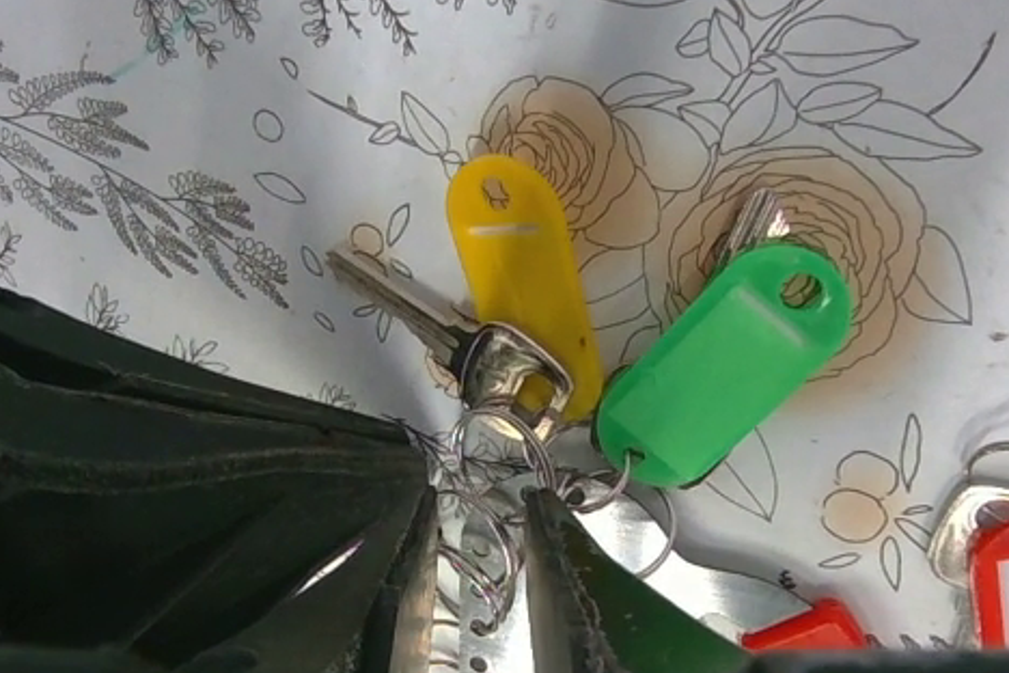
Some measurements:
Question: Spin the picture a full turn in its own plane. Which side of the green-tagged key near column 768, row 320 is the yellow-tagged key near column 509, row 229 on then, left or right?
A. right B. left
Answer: B

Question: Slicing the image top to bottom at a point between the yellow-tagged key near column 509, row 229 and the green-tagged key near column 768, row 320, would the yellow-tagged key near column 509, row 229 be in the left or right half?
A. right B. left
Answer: B

